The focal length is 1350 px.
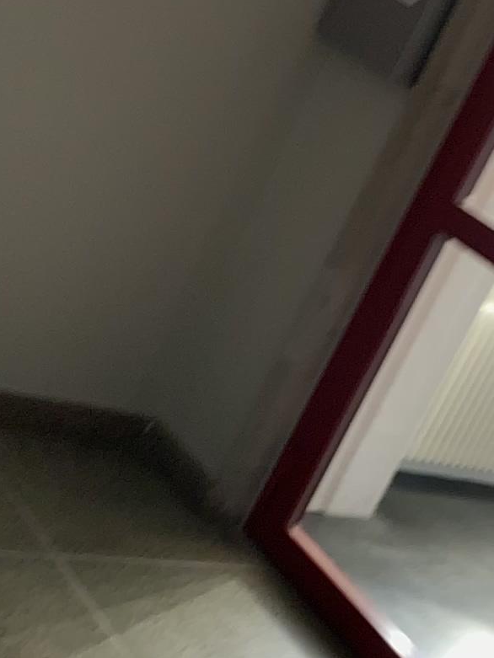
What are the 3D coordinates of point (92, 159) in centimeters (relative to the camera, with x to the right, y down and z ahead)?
(-40, -44, 354)

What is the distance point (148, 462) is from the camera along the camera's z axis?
3.91 m

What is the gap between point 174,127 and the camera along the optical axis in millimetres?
3632

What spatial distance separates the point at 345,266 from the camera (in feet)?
11.7

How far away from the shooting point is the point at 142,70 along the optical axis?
3488mm

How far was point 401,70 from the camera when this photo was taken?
11.5 ft

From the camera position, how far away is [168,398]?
402 cm

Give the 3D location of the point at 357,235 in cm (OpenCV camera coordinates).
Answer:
(29, -25, 354)

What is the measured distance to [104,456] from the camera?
382 cm

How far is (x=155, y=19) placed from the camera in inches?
135

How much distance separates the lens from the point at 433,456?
15.1ft
